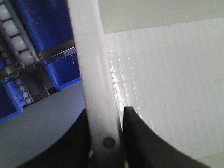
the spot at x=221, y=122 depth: 34.2cm
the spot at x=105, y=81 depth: 8.9cm
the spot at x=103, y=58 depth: 9.1cm
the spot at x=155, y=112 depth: 30.4cm
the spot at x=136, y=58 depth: 30.3cm
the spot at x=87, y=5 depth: 9.2cm
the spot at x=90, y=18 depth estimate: 9.2cm
